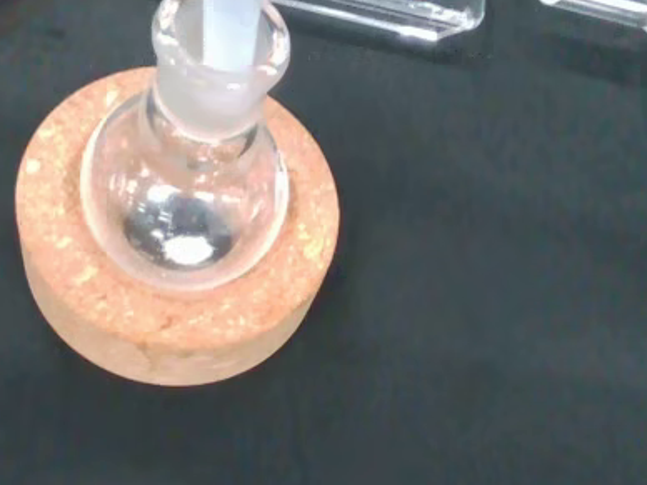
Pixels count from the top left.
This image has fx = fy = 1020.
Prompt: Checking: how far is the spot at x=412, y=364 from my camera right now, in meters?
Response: 0.275m.

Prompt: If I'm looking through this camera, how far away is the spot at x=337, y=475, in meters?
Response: 0.257m.

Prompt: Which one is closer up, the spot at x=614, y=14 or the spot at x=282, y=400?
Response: The spot at x=282, y=400.

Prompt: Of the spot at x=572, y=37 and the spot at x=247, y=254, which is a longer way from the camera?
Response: The spot at x=572, y=37.

